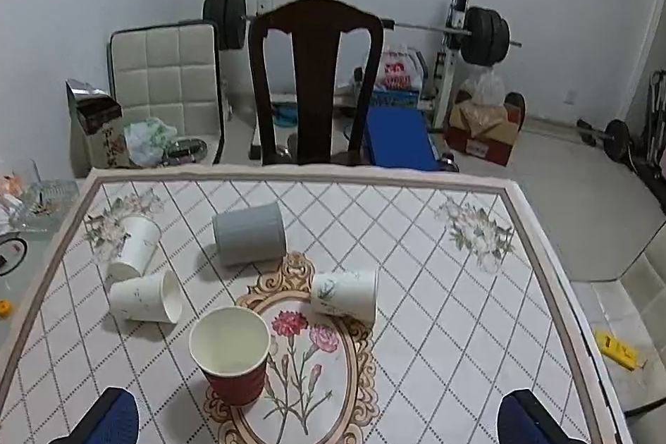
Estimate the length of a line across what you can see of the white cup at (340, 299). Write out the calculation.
Physical size ~ 8.8 cm
Opposite edges: (309, 299), (376, 299)
Size in the image = 376 - 309 = 67 px
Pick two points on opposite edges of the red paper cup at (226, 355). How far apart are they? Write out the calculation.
Physical size ~ 8.4 cm
Opposite edges: (189, 351), (267, 360)
Size in the image = sqrt((267 - 189)**2 + (360 - 351)**2) = 79 px
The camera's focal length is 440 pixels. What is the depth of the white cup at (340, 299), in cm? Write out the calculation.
Depth = focal length * physical size / size in the image = 440 * 8.8 / 67 = 57.8 cm
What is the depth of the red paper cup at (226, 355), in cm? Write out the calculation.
Depth = focal length * physical size / size in the image = 440 * 8.4 / 79 = 46.8 cm
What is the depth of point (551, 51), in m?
2.125
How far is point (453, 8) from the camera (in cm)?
180.4
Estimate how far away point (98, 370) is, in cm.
51.8
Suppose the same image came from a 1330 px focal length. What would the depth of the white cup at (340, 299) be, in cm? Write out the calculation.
Depth = focal length * physical size / size in the image = 1330 * 8.8 / 67 = 174.7 cm
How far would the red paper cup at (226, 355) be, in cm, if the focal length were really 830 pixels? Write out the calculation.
Depth = focal length * physical size / size in the image = 830 * 8.4 / 79 = 88.3 cm
